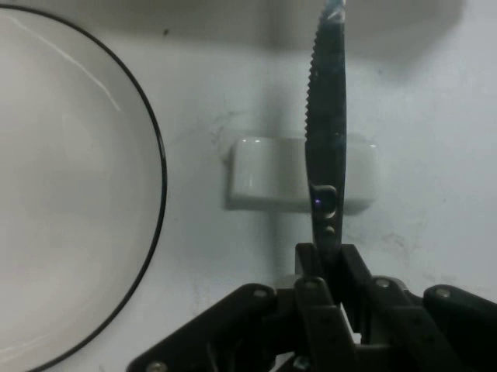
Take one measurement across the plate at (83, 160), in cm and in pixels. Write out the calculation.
Real span ≈ 14.5 cm
Edge pixels: (83, 31), (83, 345)
Apparent span = 345 - 31 = 314 px
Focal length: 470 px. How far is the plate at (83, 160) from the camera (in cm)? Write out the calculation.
Distance from the camera = focal length * real span / apparent span = 470 * 14.5 / 314 = 21.7 cm
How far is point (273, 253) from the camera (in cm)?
23.6
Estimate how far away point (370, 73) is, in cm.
24.9
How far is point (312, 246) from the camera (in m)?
0.18
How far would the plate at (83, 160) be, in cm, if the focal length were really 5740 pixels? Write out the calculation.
Distance from the camera = focal length * real span / apparent span = 5740 * 14.5 / 314 = 265.1 cm
